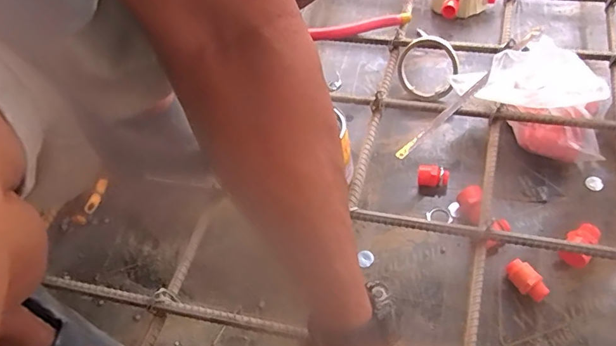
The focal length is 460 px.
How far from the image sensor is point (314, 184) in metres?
0.30

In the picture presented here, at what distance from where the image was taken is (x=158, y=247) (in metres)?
0.62

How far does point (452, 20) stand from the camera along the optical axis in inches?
31.32

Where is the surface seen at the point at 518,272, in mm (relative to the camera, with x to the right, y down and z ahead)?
(236, 111, 482)

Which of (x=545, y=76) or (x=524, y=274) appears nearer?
(x=524, y=274)

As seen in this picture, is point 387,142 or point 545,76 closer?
point 545,76

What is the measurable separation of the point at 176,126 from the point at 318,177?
42.1 cm

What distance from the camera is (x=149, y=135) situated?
26.22 inches

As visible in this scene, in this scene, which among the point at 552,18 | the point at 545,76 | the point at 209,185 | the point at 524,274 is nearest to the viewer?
the point at 524,274

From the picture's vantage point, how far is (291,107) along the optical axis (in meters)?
0.28

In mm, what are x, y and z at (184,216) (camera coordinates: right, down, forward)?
(-159, 59, 628)

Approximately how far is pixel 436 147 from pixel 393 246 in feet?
0.57

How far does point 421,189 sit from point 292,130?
35.5 cm

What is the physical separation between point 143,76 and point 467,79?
1.304 ft

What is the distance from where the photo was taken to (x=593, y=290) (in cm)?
47.8

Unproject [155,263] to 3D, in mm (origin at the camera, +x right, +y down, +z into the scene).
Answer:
(-192, 118, 611)

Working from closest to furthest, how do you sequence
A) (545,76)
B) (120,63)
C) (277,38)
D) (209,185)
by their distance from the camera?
(277,38)
(120,63)
(545,76)
(209,185)

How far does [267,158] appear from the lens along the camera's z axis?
0.956ft

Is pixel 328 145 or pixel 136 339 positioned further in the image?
pixel 136 339

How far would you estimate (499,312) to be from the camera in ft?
1.59

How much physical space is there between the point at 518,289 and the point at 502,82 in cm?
28.0

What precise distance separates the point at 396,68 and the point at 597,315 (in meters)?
0.43

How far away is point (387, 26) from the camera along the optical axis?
0.70 m
